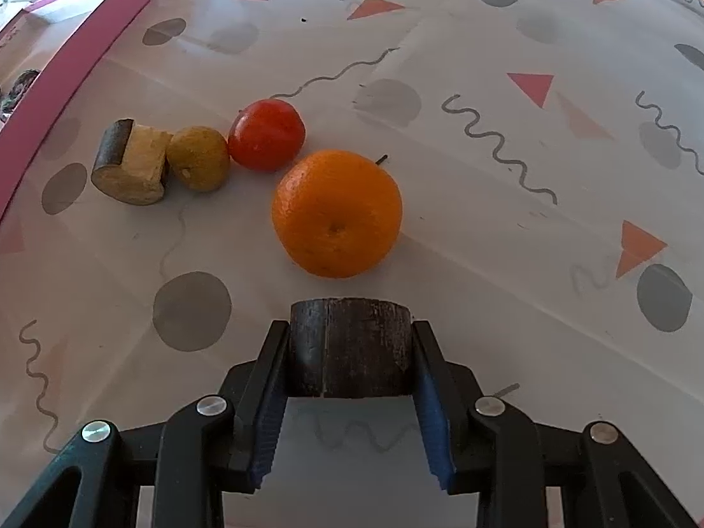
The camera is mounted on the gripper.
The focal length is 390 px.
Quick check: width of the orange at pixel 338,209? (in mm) Around 39 millimeters.
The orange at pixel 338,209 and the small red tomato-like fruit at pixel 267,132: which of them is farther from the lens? The small red tomato-like fruit.
